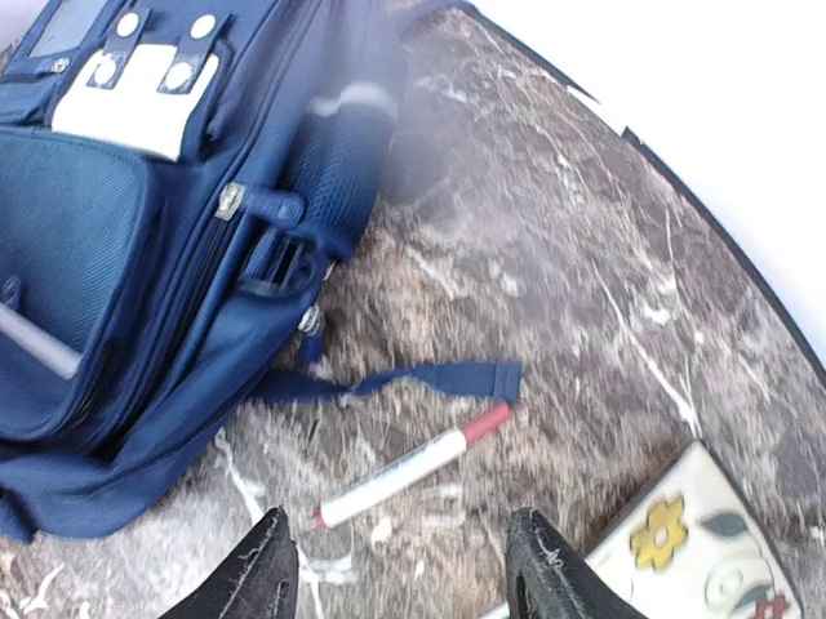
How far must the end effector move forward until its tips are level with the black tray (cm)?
I don't see a black tray.
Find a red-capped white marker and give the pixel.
411,467
